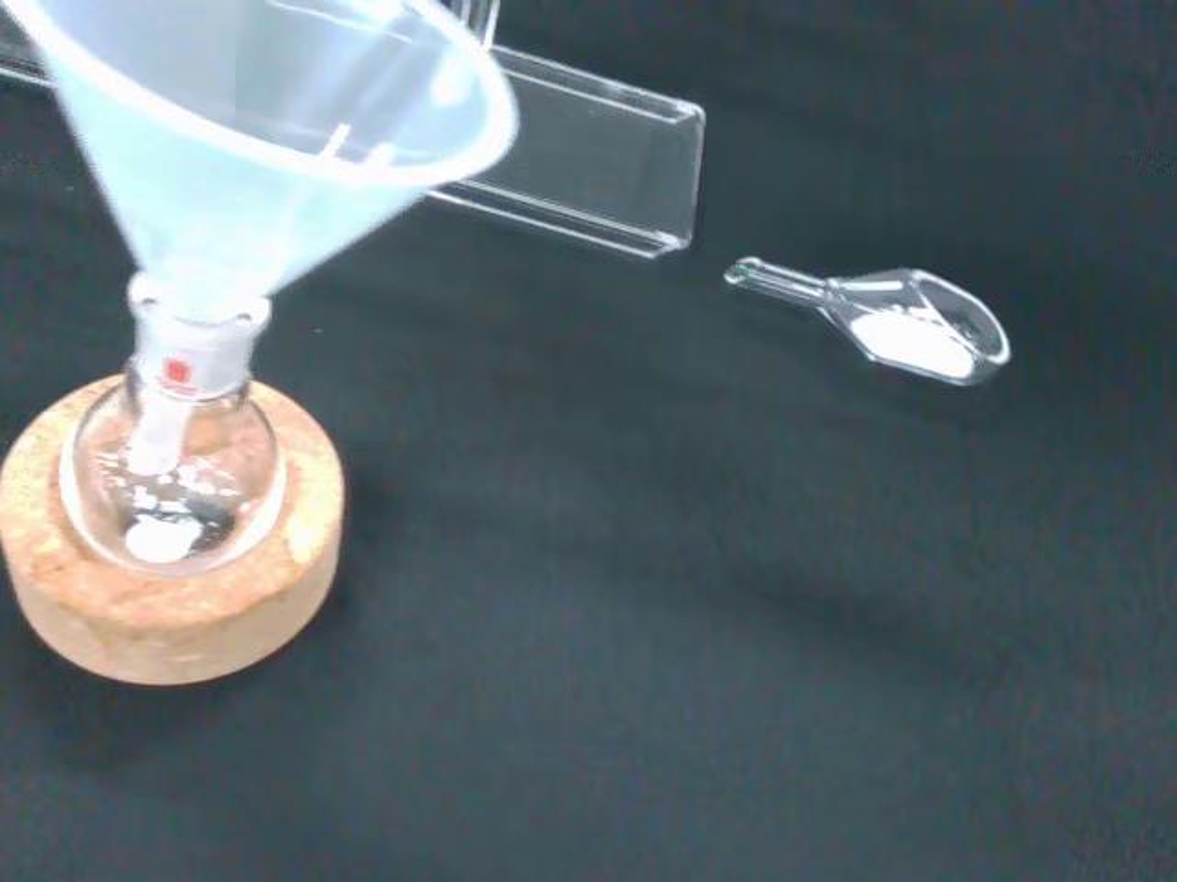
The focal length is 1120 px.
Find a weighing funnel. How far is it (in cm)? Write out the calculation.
Location: (894, 326)
Edges: (736, 262), (1010, 353)
Apparent size = sqrt((1010 - 736)^2 + (353 - 262)^2) = 289 px
Actual size ≈ 10.6 cm
Depth = focal length * actual size / apparent size = 1120 * 10.6 / 289 = 41.1 cm
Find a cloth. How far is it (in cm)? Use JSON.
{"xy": [644, 644], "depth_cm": 31.5}
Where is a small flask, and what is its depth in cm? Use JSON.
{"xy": [171, 482], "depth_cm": 25.0}
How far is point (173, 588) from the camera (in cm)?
25.6
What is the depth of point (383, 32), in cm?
22.6
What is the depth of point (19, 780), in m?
0.252
